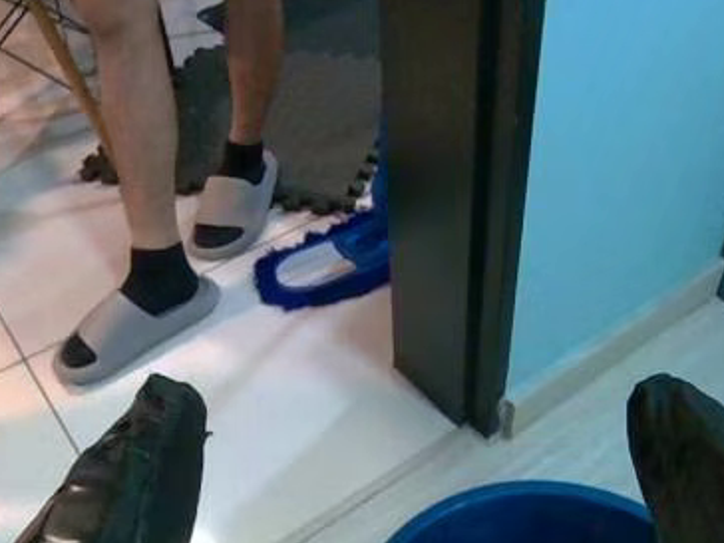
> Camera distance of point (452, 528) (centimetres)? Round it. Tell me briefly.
I'd say 65 cm.
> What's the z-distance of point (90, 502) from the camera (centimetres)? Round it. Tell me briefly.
It's about 8 cm away.
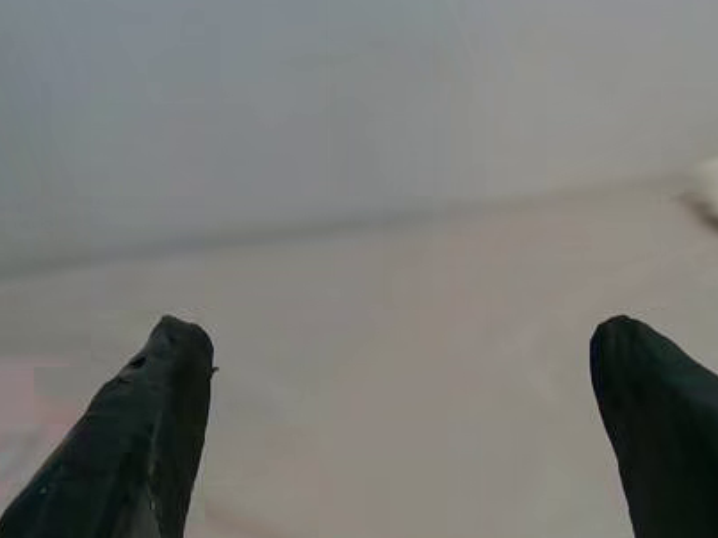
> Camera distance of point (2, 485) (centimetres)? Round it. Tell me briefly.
I'd say 49 cm.
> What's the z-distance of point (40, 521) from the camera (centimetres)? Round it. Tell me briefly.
It's about 6 cm away.
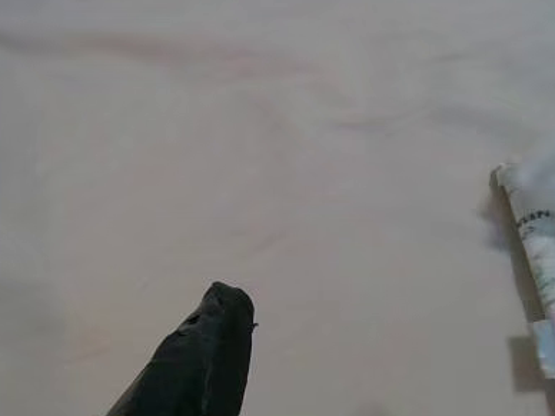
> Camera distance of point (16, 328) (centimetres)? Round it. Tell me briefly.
I'd say 27 cm.
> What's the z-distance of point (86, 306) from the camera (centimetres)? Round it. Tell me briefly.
It's about 27 cm away.
